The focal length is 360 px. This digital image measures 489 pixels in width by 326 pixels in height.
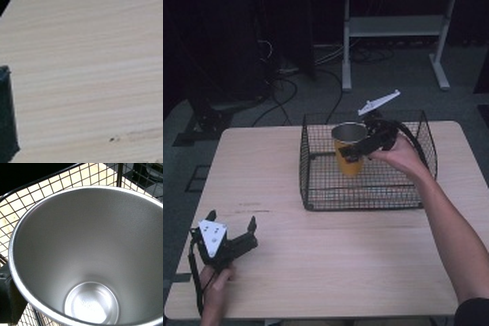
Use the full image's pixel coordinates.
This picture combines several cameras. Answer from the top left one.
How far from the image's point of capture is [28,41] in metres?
0.368

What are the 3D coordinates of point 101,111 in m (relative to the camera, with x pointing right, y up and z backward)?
(0.015, -0.021, -0.250)

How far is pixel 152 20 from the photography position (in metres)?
0.357

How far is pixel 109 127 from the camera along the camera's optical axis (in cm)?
23.2

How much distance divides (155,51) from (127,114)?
0.284 feet

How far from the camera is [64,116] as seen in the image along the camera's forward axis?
0.253m

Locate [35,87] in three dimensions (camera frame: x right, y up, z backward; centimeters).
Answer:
(-3.5, -0.4, -29.4)

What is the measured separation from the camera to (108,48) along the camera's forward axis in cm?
32.6

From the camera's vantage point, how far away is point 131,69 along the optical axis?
28.8 centimetres

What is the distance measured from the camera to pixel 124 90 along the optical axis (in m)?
0.265

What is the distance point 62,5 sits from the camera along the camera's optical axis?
0.435 meters

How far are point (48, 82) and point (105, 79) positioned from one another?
0.153 ft

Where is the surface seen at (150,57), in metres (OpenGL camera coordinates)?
(0.059, 0.020, -0.296)

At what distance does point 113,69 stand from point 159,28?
0.255 feet

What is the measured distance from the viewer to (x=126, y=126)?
0.231 m
